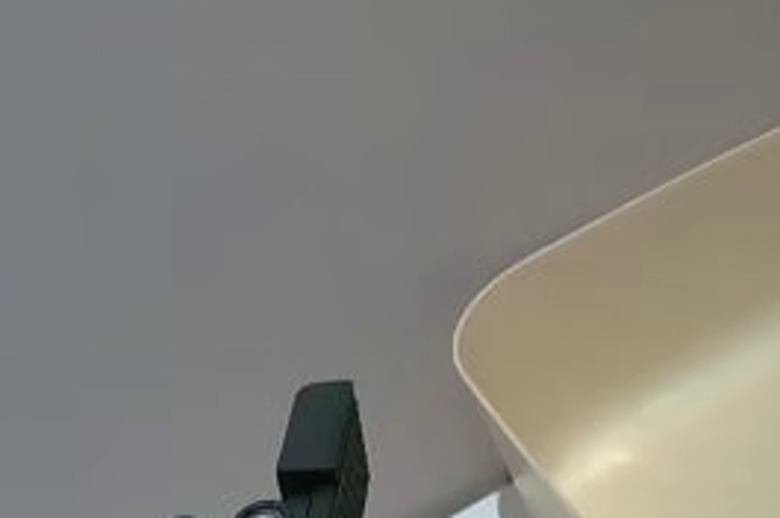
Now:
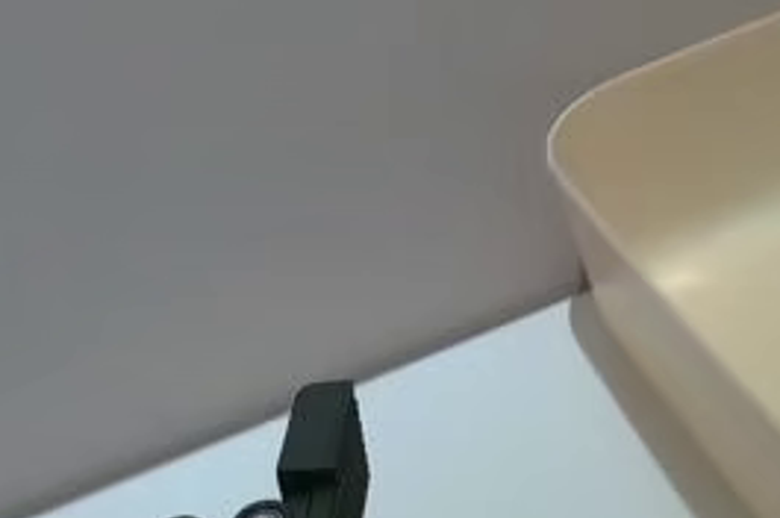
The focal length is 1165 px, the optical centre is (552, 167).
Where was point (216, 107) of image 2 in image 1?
[100, 338]
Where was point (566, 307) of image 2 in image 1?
[493, 501]
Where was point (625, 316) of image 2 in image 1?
[543, 506]
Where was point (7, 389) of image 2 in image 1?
out of view
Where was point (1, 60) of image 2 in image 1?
out of view
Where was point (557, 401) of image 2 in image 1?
out of view
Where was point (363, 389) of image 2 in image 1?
out of view
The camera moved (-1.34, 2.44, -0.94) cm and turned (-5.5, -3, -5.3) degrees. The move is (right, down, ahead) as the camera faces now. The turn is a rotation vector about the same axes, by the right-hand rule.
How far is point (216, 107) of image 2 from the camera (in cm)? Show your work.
Match in image 1: (100, 338)
Lens distortion: small
With the camera's turn undone = (100, 338) rotated by (5.5, 3, 5.3) degrees = (164, 185)
Disparity in y = 185 - 107 = 78 px
Pixels from centre = 185 - 167 = 18 px
Depth = (focal length × move down - pixels from centre × move ahead) / disparity = (1165 × 2.44 - 18 × (-0.94)) / 78 = (2842.6 - (-16.92)) / 78 = 2859.52 / 78 = 36.7 cm
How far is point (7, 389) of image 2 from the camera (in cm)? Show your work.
Match in image 1: out of view, so can't triangulate
Estimated depth ≈ 37.2 cm
